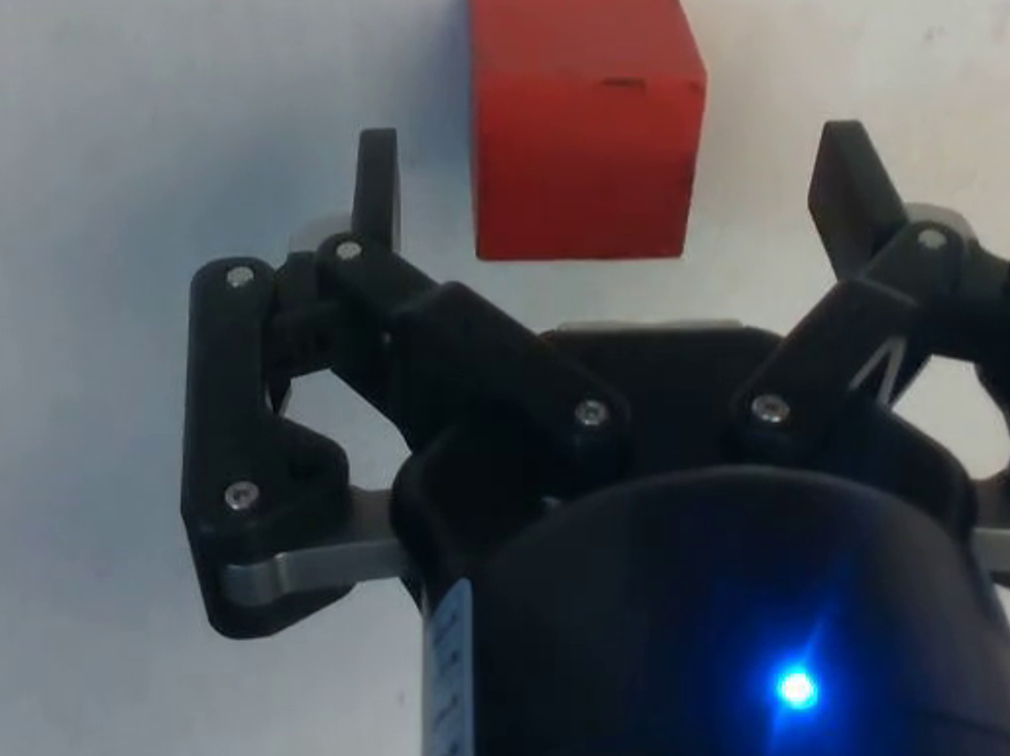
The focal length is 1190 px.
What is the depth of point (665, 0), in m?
0.275
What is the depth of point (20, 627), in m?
0.449
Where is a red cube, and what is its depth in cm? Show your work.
Position in the image: (584, 107)
Endpoints: (472, 117), (704, 113)
Size in the image = √((704 − 472)² + (117 − 113)²) = 232 px
Real size ≈ 4.9 cm
Distance from the camera = focal length × real size / size in the image = 1190 × 4.9 / 232 = 25.1 cm
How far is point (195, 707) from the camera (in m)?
0.487
